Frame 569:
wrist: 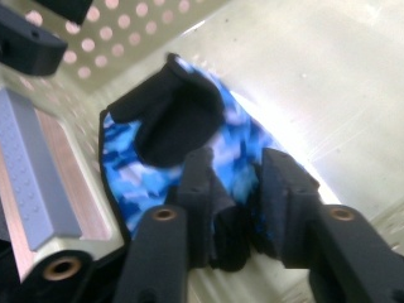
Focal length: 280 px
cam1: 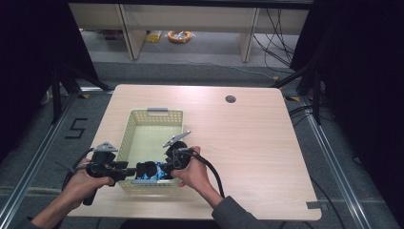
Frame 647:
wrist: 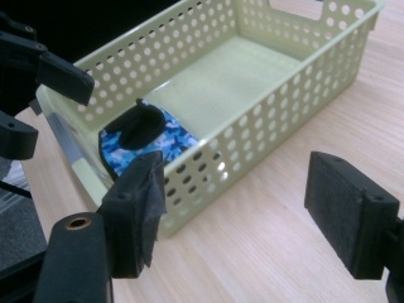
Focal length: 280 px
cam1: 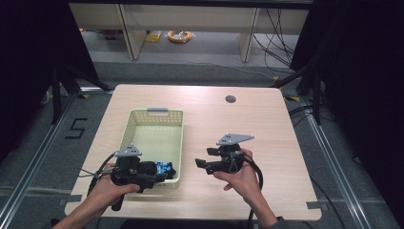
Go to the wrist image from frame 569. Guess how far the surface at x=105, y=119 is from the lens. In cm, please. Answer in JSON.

{"value_cm": 16.3}

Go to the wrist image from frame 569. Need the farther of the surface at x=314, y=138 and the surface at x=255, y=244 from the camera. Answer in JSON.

{"value": "surface at x=314, y=138"}

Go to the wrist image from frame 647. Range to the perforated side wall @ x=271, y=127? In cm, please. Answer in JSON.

{"value_cm": 24.3}

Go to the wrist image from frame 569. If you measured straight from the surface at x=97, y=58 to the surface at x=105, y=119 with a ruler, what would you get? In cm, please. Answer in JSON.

{"value_cm": 6.6}

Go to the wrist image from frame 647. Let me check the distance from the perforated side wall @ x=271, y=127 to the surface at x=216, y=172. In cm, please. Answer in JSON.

{"value_cm": 6.6}

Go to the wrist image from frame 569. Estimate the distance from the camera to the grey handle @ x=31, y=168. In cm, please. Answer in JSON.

{"value_cm": 10.2}

